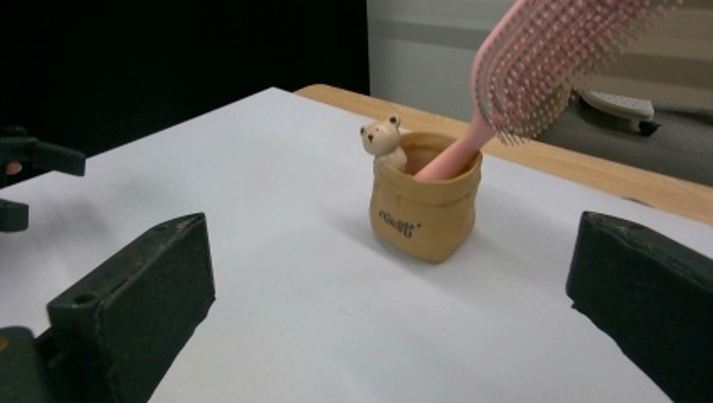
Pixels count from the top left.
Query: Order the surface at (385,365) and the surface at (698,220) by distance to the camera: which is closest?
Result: surface at (385,365)
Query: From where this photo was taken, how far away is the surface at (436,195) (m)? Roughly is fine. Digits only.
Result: 0.24
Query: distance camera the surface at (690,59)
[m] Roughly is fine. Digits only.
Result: 1.04
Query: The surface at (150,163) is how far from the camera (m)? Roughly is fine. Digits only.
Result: 0.46
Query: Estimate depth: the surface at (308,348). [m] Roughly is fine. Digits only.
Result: 0.23
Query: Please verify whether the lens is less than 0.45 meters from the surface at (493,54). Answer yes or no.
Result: yes
